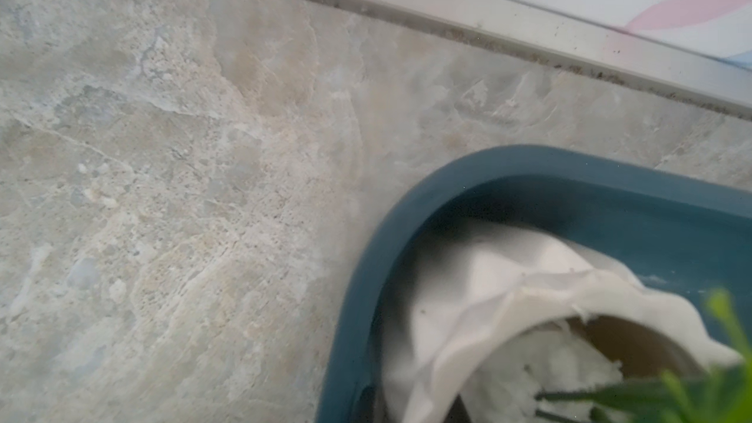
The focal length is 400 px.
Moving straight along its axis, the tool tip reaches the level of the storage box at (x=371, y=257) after 18 millimeters.
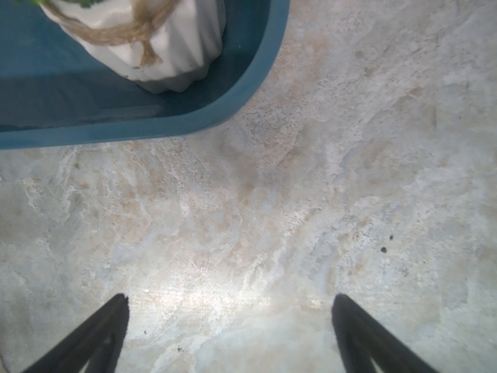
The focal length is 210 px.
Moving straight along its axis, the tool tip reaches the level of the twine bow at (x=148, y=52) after 56 millimeters.
